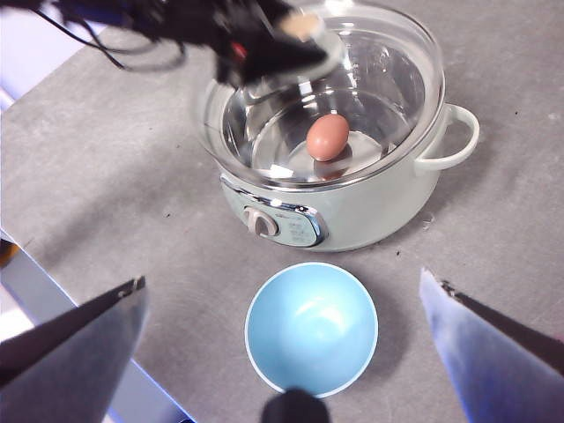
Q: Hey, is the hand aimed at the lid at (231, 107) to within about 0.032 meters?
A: no
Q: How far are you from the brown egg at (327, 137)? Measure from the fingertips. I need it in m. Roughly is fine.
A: 0.32
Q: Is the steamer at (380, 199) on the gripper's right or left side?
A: right
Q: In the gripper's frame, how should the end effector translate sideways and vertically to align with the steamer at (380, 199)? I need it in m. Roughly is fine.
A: 0.08 to the right and 0.05 down
